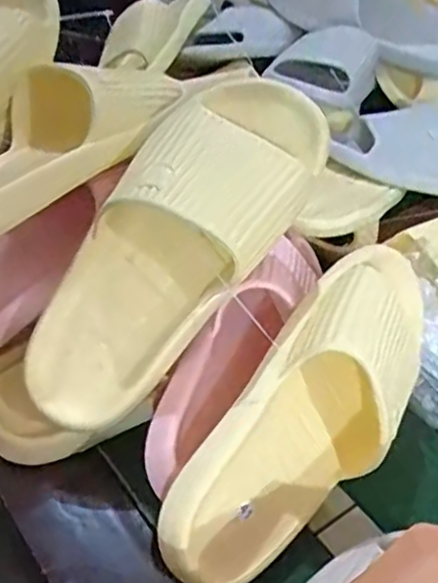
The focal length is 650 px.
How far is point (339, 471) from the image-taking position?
0.427 meters

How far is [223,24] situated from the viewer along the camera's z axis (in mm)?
858

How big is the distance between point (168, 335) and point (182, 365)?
2.4cm

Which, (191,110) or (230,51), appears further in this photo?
(230,51)

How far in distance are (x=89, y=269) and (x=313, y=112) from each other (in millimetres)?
178

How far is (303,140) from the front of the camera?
0.436 meters

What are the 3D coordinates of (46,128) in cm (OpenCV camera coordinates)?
(-13.3, -12.5, 50.3)

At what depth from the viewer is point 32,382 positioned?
0.413 meters

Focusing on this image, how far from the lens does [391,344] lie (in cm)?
42.4

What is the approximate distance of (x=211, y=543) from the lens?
36.5cm

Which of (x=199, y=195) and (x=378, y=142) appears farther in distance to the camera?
(x=378, y=142)

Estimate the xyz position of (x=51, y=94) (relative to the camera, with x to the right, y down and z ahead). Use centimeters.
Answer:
(-12.0, -14.1, 47.2)

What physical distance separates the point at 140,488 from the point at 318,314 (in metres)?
0.196

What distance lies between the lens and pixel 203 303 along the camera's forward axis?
0.415m

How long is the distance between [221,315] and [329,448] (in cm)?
11.7

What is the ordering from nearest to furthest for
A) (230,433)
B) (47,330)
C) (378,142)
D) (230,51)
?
(230,433)
(47,330)
(378,142)
(230,51)

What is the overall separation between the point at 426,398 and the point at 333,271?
0.131 m

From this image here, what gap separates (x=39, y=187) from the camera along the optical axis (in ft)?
1.320

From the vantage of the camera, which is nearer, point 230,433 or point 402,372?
point 230,433

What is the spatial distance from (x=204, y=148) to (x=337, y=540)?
26.9 centimetres

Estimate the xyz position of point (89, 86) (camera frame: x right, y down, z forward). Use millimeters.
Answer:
(-85, -134, 431)

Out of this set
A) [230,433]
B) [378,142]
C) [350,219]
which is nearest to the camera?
[230,433]

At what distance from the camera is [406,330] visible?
460 mm
